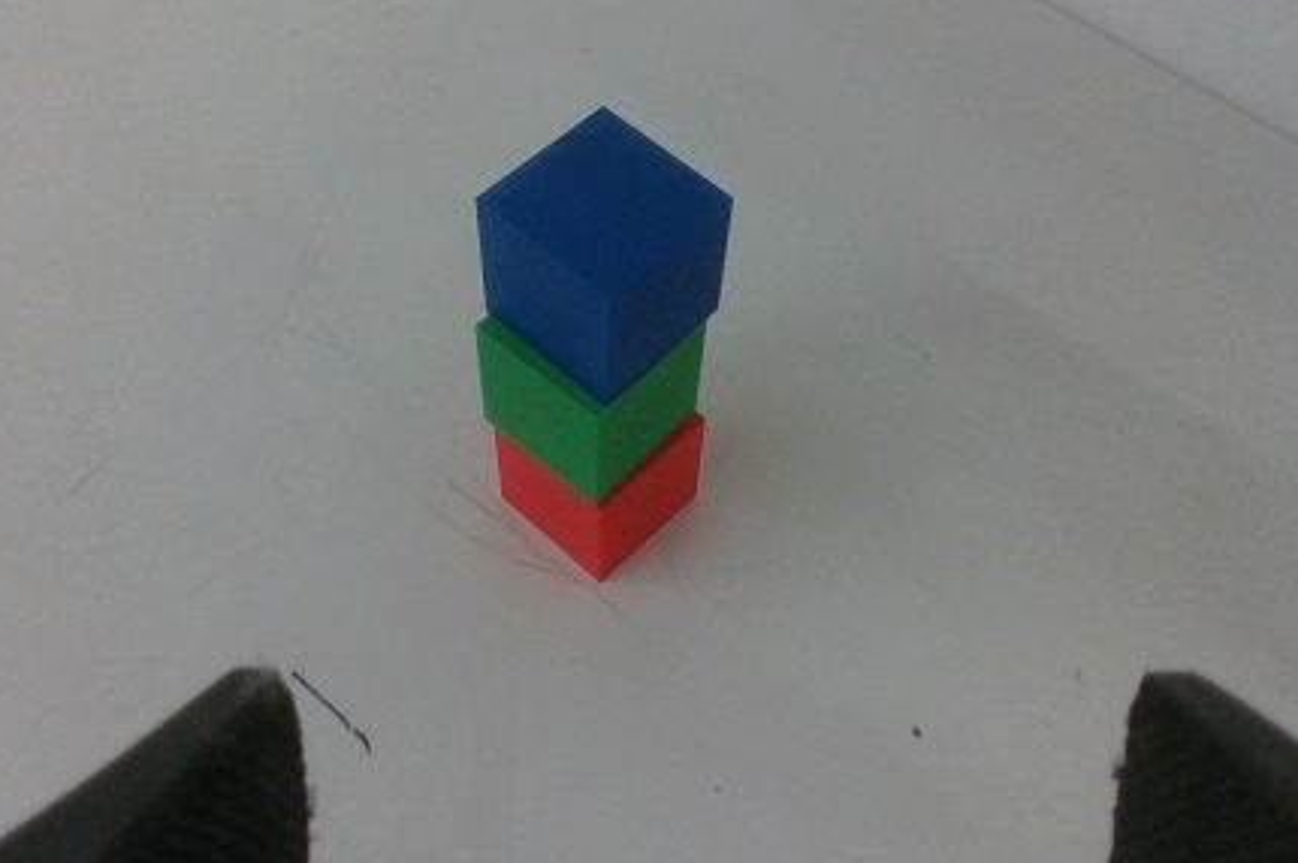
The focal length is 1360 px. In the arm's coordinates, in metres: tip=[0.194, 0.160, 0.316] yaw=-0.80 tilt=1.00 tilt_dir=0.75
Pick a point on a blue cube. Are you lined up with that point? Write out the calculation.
Blue cube: at (602, 218)
Going straight down, the gripper lands: below the image
Gap right in the image ≈ -0.014 m
Gap up in the image ≈ 0.211 m
Image right, in the arm's axes = (cos(yaw), sin(yaw)) = (cos(-0.80), sin(-0.80)) = (0.697, -0.717)
Image up, in the arm's axes = (-sin(yaw), cos(yaw)) = (0.717, 0.697)
Move = gap right · image right + gap up · image up = -0.014 · (0.697, -0.717) + 0.211 · (0.717, 0.697) = (0.142, 0.157) m
Goal = tip + move = (0.194, 0.160) + (0.142, 0.157) = (0.336, 0.317) m
Length of the move = √(0.142² + 0.157²) = 0.212 m
Lined up (within 0.02 m)? 0.212 ≥ 0.02, so no
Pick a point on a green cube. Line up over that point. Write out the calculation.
Green cube: at (581, 433)
Going straight down, the gripper lands: below the image
Gap right in the image ≈ -0.018 m
Gap up in the image ≈ 0.189 m
Image right, in the arm's axes = (cos(yaw), sin(yaw)) = (cos(-0.80), sin(-0.80)) = (0.697, -0.717)
Image up, in the arm's axes = (-sin(yaw), cos(yaw)) = (0.717, 0.697)
Move = gap right · image right + gap up · image up = -0.018 · (0.697, -0.717) + 0.189 · (0.717, 0.697) = (0.123, 0.145) m
Goal = tip + move = (0.194, 0.160) + (0.123, 0.145) = (0.317, 0.305) m
Length of the move = √(0.123² + 0.145²) = 0.190 m
Lined up before the move (within 0.02 m)? 0.190 ≥ 0.02, so no
